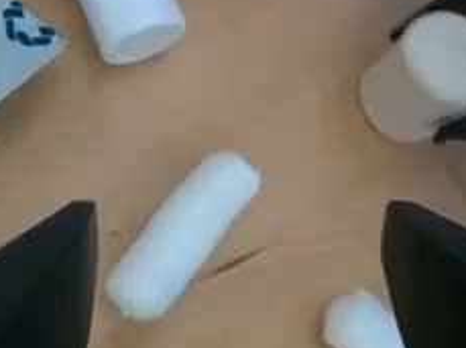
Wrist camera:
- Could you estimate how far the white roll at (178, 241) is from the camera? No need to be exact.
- About 10 inches
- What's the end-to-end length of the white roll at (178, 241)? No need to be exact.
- About 3 inches
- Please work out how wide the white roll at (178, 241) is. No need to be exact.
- About 1 inch
